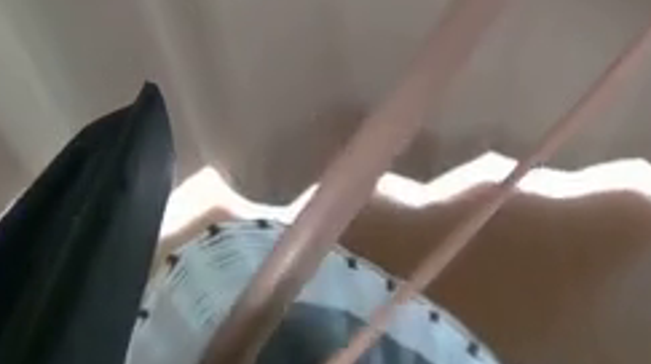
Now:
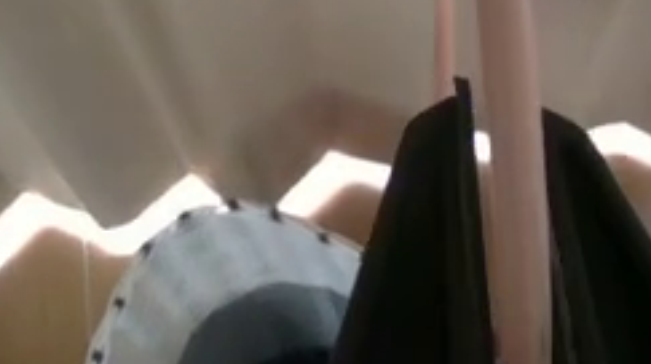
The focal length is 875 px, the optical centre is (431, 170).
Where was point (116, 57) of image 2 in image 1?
[152, 64]
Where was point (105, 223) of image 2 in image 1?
hidden
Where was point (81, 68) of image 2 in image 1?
[116, 73]
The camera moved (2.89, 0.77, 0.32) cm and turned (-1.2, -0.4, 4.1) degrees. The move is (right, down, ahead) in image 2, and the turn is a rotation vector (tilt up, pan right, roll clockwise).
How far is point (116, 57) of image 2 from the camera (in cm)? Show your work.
Match in image 1: (152, 64)
Lens distortion: small
With the camera's turn undone = (152, 64) rotated by (1.2, 0.4, -4.1) degrees = (151, 66)
Shift in x = 151 - 116 = 35 px
Pixels from centre = 151 - 431 = -280 px
Depth = (focal length * move right - pixels from centre * move ahead) / shift = (875 * 2.89 - (-280) * 0.32) / 35 = (2528.75 - (-89.6)) / 35 = 2618.35 / 35 = 74.8 cm
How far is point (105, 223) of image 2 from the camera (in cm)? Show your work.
Match in image 1: hidden, so can't triangulate
Depth by eye: about 104.1 cm
